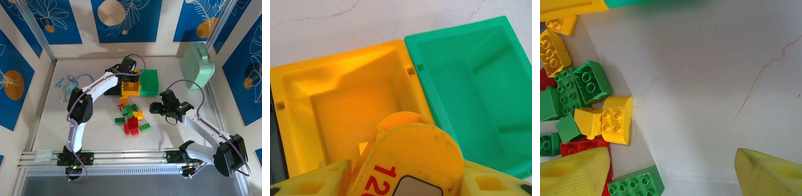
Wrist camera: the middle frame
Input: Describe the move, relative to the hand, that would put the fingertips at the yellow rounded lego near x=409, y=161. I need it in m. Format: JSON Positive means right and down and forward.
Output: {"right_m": 0.003, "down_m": -0.024, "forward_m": -0.020}
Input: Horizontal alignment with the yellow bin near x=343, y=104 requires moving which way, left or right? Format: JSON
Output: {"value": "left"}
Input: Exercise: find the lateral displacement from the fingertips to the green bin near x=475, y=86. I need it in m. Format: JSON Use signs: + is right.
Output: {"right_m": 0.111}
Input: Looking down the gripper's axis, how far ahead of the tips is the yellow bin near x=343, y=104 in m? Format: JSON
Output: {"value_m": 0.122}
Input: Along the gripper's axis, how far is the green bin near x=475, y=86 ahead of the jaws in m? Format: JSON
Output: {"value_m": 0.165}
